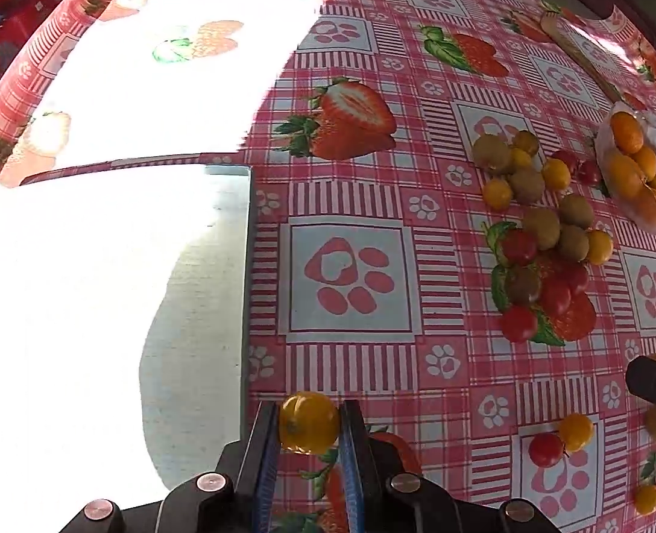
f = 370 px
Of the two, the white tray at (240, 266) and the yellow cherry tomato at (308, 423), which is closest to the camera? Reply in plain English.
For the white tray at (240, 266) versus the yellow cherry tomato at (308, 423), closer to the camera is the yellow cherry tomato.

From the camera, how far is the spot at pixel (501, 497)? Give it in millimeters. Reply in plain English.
Seen from the camera, the spot at pixel (501, 497) lies at a depth of 155 mm.

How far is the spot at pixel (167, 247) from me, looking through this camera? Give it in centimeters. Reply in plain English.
The depth of the spot at pixel (167, 247) is 19.4 cm.

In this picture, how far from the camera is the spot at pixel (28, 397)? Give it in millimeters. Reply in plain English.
The spot at pixel (28, 397) sits 151 mm from the camera.

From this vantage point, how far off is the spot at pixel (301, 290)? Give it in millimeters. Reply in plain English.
The depth of the spot at pixel (301, 290) is 194 mm.

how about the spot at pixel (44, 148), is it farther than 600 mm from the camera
No.

